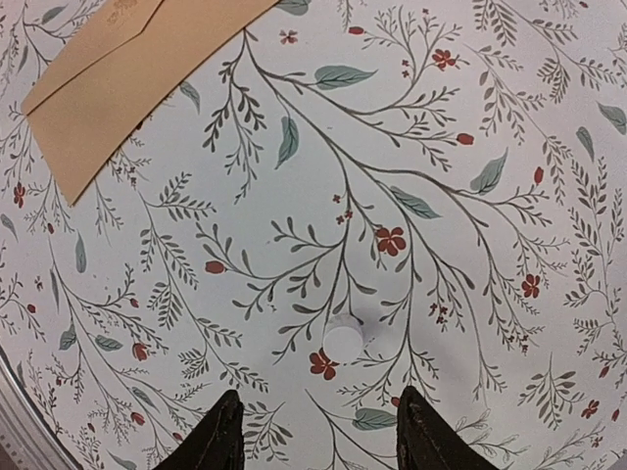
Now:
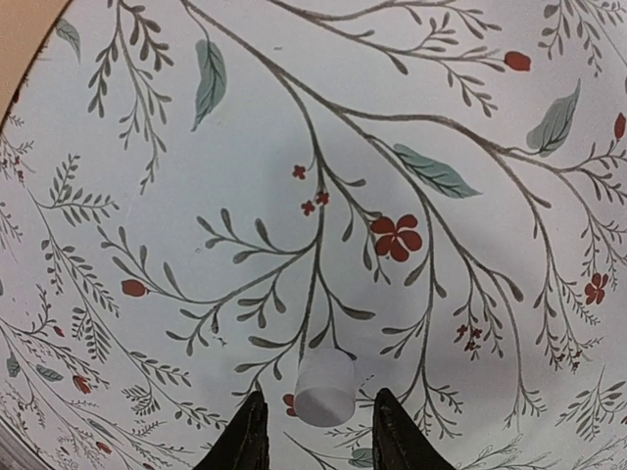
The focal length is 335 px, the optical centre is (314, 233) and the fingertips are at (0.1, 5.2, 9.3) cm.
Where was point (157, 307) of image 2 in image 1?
[229, 282]
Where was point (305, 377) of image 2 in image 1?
[327, 337]
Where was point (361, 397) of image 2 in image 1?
[365, 357]
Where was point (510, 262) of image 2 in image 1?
[463, 261]
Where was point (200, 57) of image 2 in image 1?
[283, 126]
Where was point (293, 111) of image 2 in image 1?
[335, 163]
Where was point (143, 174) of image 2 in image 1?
[238, 191]
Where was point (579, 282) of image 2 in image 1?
[516, 279]
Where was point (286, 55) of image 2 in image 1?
[334, 132]
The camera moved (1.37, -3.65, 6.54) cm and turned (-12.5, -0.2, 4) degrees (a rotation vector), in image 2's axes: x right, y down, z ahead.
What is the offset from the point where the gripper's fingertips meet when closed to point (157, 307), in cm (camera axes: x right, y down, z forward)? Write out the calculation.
Match in image 1: (229, 282)
Lens distortion: significant, but it mostly cancels in the depth
Corrected for the turn = (229, 282) rotated by (12.5, 0.2, -4) degrees = (232, 214)
Parallax in y = 214 - 307 = -93 px
Pixels from centre = 214 - 233 = -19 px
Depth = (focal length * move down - pixels from centre * move ahead) / parallax = (335 * (-3.65) - (-19) * 6.54) / (-93) = (-1222.75 - (-124.26)) / (-93) = -1098.49 / (-93) = 11.8 cm
Right of the camera ≈ -6.1 cm
Down from the camera ≈ 2.9 cm
From the fingertips = (right, down, depth) - fingertips = (-6.1, 2.9, 11.8) - (0.1, 5.2, 9.3) = (-6.2, -2.3, 2.5) cm
Between the fingers? no
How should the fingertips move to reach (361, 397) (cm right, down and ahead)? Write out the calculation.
Match in image 1: (365, 357)
Lens distortion: significant, but it mostly cancels in the depth
Corrected for the turn = (365, 357) rotated by (12.5, 0.2, -4) degrees = (369, 275)
Parallax in y = 275 - 397 = -122 px
Pixels from centre = 275 - 233 = 42 px
Depth = (focal length * move down - pixels from centre * move ahead) / parallax = (335 * (-3.65) - 42 * 6.54) / (-122) = (-1222.75 - 274.68) / (-122) = -1497.43 / (-122) = 12.3 cm
Right of the camera ≈ 1.9 cm
Down from the camera ≈ 6.6 cm
From the fingertips = (right, down, depth) - fingertips = (1.9, 6.6, 12.3) - (0.1, 5.2, 9.3) = (1.8, 1.4, 3.0) cm
Between the fingers? no
